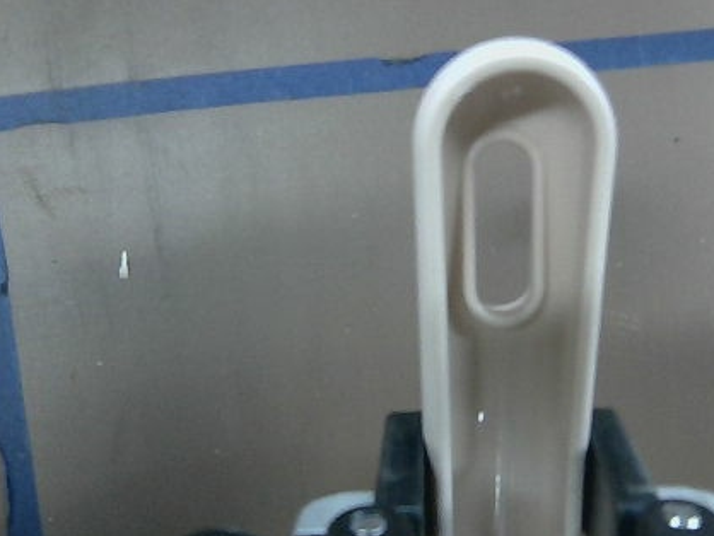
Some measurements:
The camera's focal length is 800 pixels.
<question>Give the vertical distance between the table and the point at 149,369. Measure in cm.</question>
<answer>It's 0.0 centimetres up.</answer>
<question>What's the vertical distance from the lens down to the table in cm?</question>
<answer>The camera is at 24.2 centimetres.</answer>
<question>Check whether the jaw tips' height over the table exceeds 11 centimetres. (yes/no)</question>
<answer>No.</answer>
